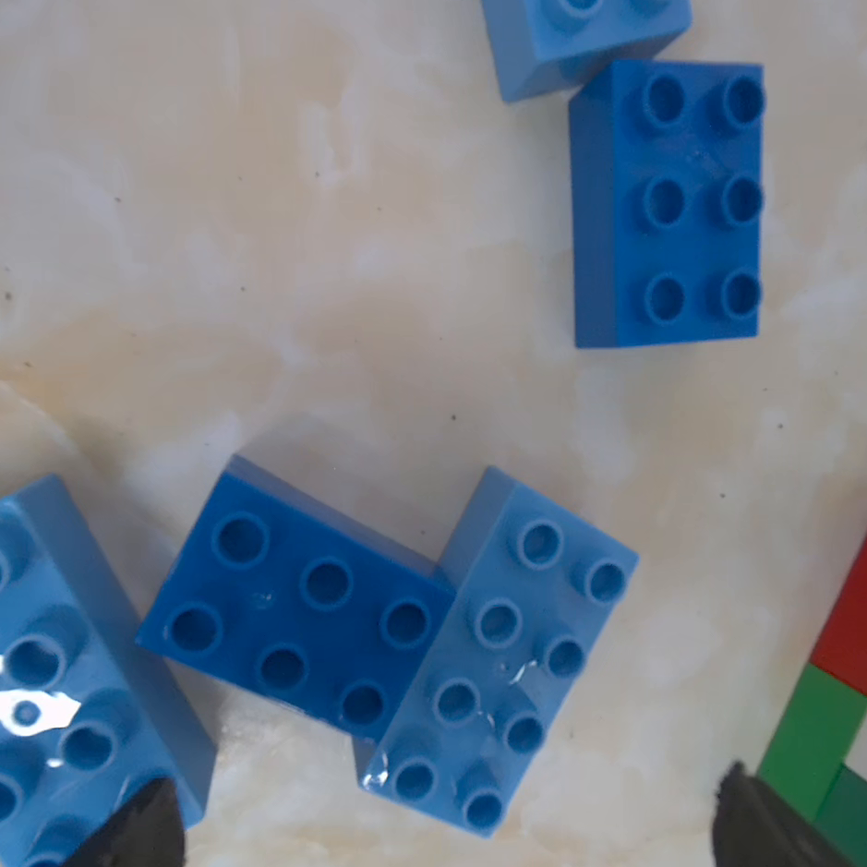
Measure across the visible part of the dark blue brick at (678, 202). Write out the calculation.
True size: about 3.7 cm
Opposite edges: (574, 205), (764, 201)
Apparent size = sqrt((764 - 574)^2 + (205 - 201)^2) = 190 px
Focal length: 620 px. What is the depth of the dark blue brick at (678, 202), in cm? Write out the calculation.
Depth = focal length * true size / apparent size = 620 * 3.7 / 190 = 12.1 cm
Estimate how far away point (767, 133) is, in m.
0.143
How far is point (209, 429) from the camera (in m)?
0.123
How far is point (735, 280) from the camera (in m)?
0.125
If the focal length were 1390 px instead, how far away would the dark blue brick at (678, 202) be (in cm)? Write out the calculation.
Depth = focal length * true size / apparent size = 1390 * 3.7 / 190 = 27.1 cm
